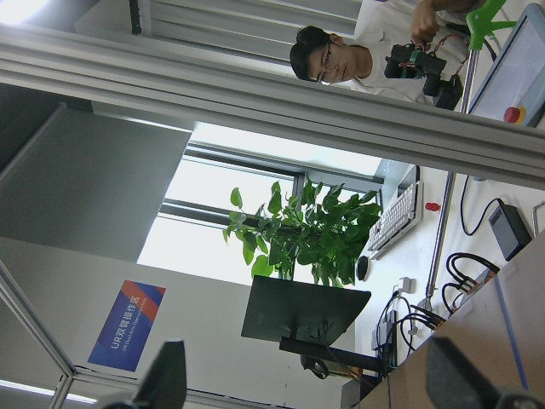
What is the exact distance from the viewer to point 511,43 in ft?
2.609

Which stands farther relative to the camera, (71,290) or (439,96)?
(71,290)

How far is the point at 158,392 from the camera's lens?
11.2cm

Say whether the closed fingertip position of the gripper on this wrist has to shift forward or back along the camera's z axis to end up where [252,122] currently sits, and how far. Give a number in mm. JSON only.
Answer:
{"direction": "forward", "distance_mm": 275}

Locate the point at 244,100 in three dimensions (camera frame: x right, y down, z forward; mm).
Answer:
(-31, -109, 413)

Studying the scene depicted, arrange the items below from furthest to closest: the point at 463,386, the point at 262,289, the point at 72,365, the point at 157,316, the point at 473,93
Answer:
1. the point at 157,316
2. the point at 72,365
3. the point at 262,289
4. the point at 473,93
5. the point at 463,386

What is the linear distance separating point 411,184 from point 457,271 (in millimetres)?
497

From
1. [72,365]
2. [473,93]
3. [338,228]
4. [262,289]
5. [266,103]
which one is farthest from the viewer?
[338,228]

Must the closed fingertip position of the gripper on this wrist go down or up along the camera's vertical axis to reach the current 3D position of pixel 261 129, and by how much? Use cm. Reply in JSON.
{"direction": "up", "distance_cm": 14.0}

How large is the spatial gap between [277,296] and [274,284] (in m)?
0.070

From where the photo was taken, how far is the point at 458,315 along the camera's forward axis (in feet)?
2.326

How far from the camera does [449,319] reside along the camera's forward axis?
0.737 m

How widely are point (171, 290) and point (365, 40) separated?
212.0cm

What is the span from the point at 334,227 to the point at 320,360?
1.873 metres

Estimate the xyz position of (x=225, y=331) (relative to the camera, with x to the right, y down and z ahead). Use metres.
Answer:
(-0.331, 0.853, 2.673)

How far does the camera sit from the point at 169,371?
0.124 meters

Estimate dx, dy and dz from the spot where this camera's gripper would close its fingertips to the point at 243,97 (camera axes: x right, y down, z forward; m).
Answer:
(-0.043, -0.169, 0.254)

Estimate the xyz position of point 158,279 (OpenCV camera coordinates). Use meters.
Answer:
(-0.837, 0.540, 2.871)

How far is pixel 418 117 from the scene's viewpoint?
0.408 m

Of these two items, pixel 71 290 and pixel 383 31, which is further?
pixel 71 290

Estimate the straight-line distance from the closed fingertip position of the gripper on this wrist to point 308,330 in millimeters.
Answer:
1142

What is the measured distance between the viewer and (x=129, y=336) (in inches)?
100.89

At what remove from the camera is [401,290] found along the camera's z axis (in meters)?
1.172

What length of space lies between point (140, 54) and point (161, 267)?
8.847 feet

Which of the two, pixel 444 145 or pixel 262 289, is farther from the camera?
pixel 262 289

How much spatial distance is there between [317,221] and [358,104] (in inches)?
112.75

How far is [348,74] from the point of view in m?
1.466
